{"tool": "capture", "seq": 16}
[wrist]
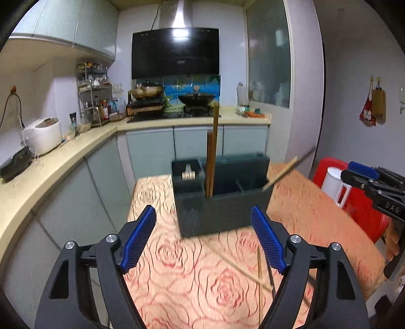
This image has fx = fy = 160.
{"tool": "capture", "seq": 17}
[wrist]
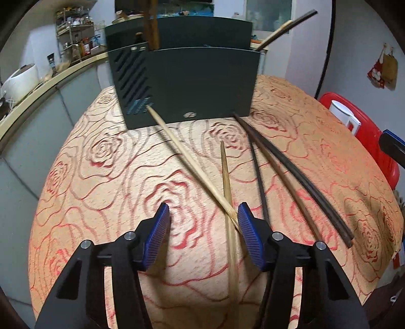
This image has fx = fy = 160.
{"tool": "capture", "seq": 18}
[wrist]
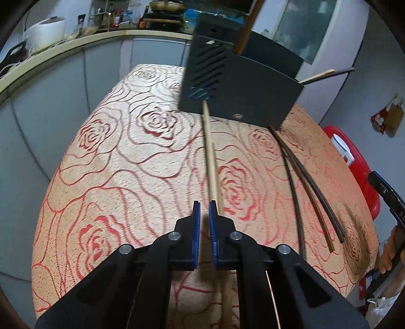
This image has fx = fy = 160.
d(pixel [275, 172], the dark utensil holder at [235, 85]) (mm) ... 143
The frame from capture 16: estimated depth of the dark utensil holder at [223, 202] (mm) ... 294
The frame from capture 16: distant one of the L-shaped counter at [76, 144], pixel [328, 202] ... L-shaped counter at [76, 144]
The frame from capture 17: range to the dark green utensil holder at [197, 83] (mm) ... 189
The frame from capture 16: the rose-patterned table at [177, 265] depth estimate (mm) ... 264
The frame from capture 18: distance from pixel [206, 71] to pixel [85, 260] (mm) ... 258
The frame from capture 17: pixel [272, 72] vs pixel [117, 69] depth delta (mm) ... 690
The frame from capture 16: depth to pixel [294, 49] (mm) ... 636
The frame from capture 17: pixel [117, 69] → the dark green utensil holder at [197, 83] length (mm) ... 110
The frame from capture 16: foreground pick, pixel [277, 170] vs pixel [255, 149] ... pixel [277, 170]
